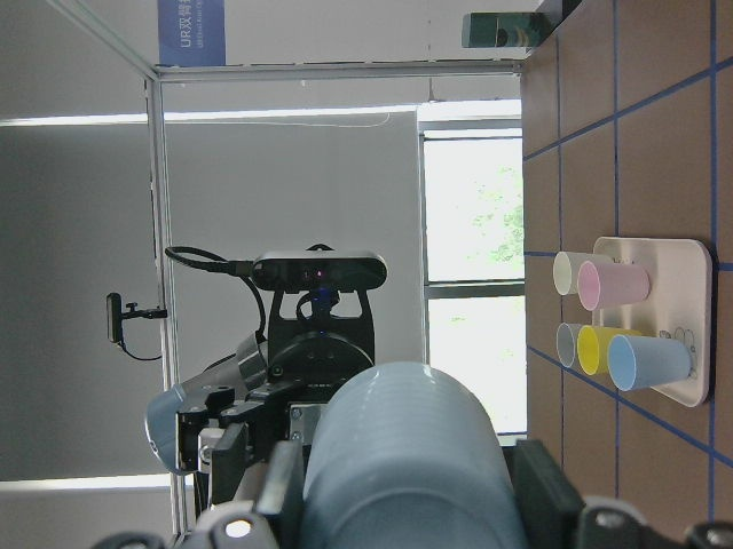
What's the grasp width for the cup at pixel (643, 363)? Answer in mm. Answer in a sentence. The estimated width of the cup at pixel (643, 363) is 63 millimetres.
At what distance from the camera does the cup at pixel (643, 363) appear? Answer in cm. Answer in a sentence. Measured from the camera, the cup at pixel (643, 363) is 68.4 centimetres away.
